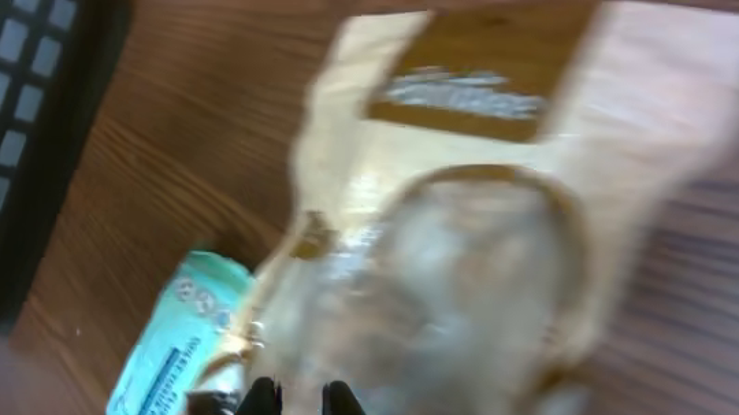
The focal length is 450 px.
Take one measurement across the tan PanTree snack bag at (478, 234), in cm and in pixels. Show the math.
Physical size ≈ 13.7 cm
Edge pixels: (292, 168), (622, 285)
Size in the image = √((622 − 292)² + (285 − 168)²) = 350 px
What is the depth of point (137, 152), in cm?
32.4
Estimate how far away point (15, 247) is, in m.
0.364
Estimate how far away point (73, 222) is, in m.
0.364
